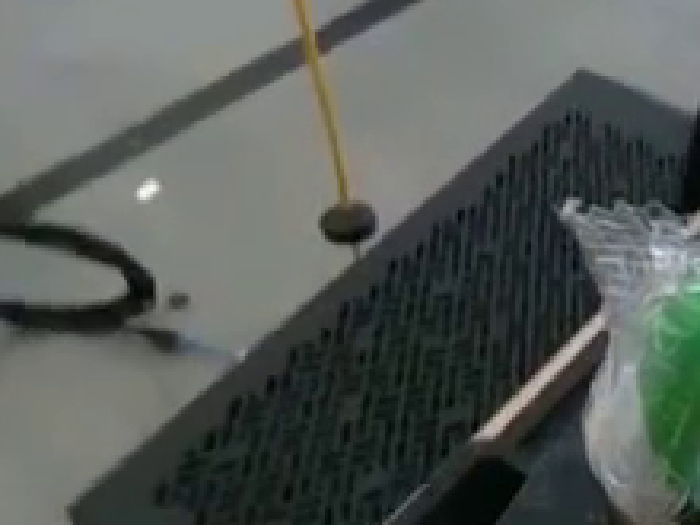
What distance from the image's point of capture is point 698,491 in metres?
0.09

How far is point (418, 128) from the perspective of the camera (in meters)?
1.83

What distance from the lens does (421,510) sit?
229 mm

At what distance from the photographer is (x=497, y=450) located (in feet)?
0.78

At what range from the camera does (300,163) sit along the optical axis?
1.76 m

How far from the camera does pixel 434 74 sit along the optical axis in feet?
6.37

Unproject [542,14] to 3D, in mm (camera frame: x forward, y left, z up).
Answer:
(2098, -397, 509)

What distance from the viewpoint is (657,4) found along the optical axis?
212.2 centimetres

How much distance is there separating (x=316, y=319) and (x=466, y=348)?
0.11m

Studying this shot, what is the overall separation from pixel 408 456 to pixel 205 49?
1461mm

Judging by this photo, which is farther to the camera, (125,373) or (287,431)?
(125,373)

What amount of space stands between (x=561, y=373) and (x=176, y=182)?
1.47 meters

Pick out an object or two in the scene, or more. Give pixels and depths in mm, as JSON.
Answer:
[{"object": "black bin", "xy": [373, 370], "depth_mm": 716}, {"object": "green wrapped toothbrush", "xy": [669, 370], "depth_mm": 90}]

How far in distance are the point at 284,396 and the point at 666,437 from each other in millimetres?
619

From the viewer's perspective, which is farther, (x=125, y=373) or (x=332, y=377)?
(x=125, y=373)

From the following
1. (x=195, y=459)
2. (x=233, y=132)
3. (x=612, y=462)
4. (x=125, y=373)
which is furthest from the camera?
(x=233, y=132)

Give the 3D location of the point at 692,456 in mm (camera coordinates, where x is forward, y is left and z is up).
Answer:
(90, -31, -18)

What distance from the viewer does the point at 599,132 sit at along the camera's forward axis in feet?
3.14
